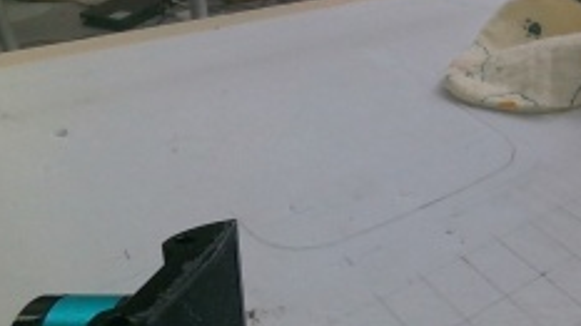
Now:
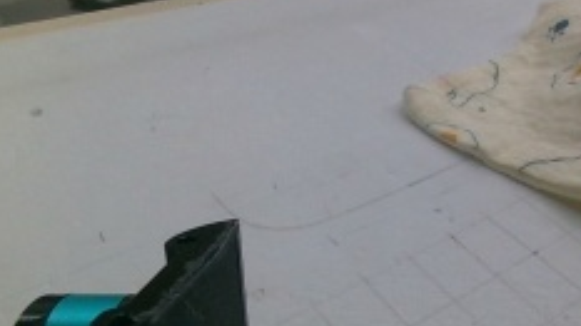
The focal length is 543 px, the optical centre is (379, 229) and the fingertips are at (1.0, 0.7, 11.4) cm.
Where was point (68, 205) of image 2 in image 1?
[94, 223]
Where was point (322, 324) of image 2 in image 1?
out of view
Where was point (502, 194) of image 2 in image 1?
[511, 217]
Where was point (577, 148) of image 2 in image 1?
out of view
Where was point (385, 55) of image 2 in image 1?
[396, 80]
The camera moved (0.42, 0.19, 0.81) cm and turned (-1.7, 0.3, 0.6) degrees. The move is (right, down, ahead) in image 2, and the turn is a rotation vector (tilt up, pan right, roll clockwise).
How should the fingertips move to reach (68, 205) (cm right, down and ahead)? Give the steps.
Match in image 1: (94, 223)
Lens distortion: small
Corrected for the turn = (94, 223) rotated by (1.7, -0.3, -0.6) degrees = (90, 210)
Disparity in x = 90 − 68 = 22 px
Pixels from centre = 90 − 379 = -289 px
Depth = (focal length × move right − pixels from centre × move ahead) / disparity = (543 × 0.42 − (-289) × 0.81) / 22 = (228.06 − (-234.09)) / 22 = 462.15 / 22 = 21.0 cm
Right of the camera = (x − centre x) × depth / focal length = (68 − 379) × 21.0 / 543 = -12.0 cm
Down from the camera = (y − centre y) × depth / focal length = (205 − 229) × 21.0 / 543 = -0.9 cm
From the fingertips = (right, down, depth) − fingertips = (-12.0, -0.9, 21.0) − (1.0, 0.7, 11.4) = (-13.0, -1.6, 9.6) cm
Would the fingertips close on that exact spot? no
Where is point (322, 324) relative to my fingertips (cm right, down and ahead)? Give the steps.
Match in image 1: out of view, so can't triangulate
Depth by eye ≈ 16.9 cm
Right of the camera = (x − centre x) × depth / focal length = (322 − 379) × 16.9 / 543 = -1.8 cm
Down from the camera = (y − centre y) × depth / focal length = (324 − 229) × 16.9 / 543 = 3.0 cm
From the fingertips = (right, down, depth) − fingertips = (-1.8, 3.0, 16.9) − (1.0, 0.7, 11.4) = (-2.8, 2.3, 5.5) cm
Would the fingertips close on that exact spot? no
